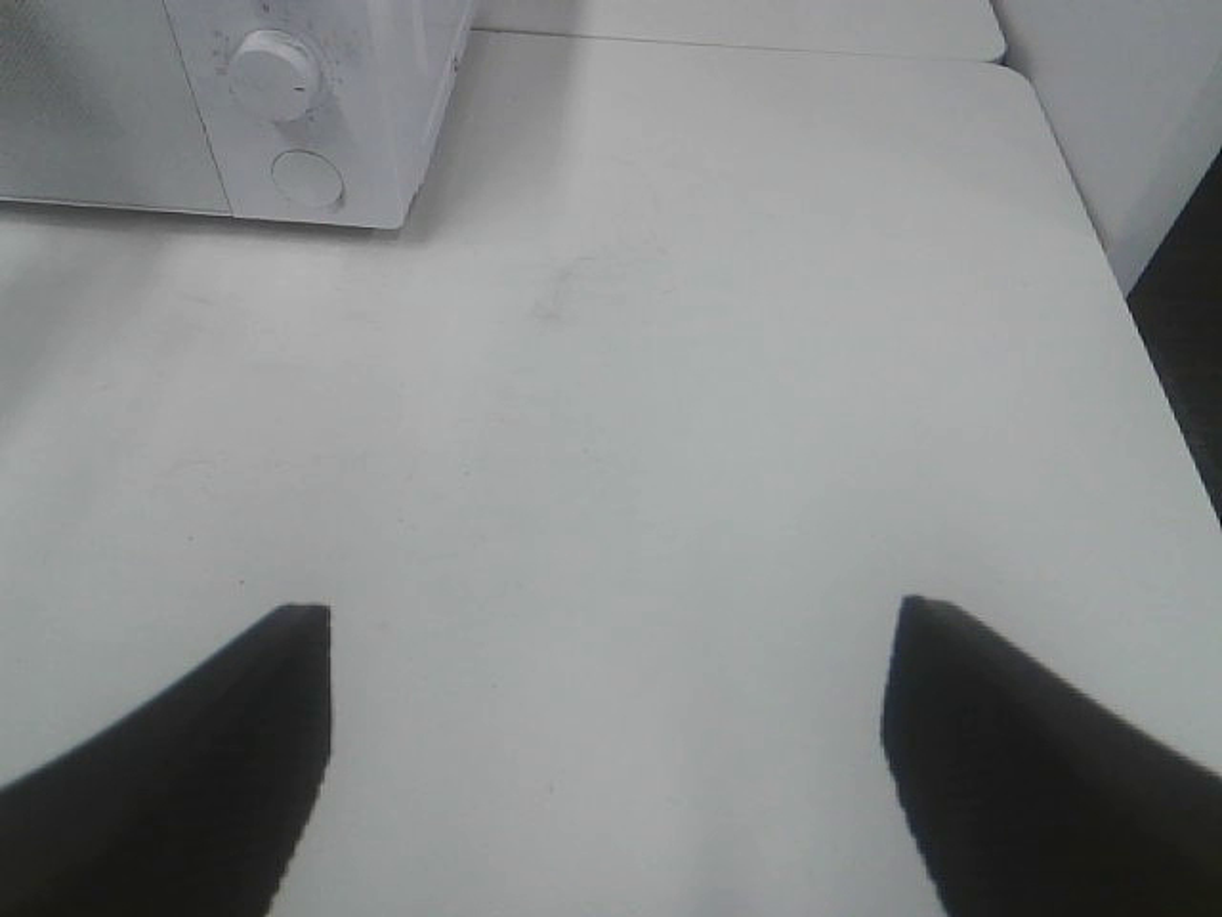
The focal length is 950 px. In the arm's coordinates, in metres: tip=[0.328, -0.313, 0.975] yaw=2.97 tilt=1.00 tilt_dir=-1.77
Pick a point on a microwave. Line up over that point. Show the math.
Microwave: at (344, 79)
Where the gripper would land: below the picture
Error right in the picture ≈ -0.111 m
Error up in the picture ≈ 0.350 m
Picture right, in the arm's axes = (cos(yaw), sin(yaw)) = (cos(2.97), sin(2.97)) = (-0.985, 0.171)
Picture up, in the arm's axes = (-sin(yaw), cos(yaw)) = (-0.171, -0.985)
Move = error right · picture right + error up · picture up = -0.111 · (-0.985, 0.171) + 0.350 · (-0.171, -0.985) = (0.049, -0.364) m
New position = tip + move = (0.328, -0.313) + (0.049, -0.364) = (0.377, -0.677) m
Length of the move = √(0.049² + (-0.364)²) = 0.367 m
Already lined up (within 0.02 m)? 0.367 ≥ 0.02, so no
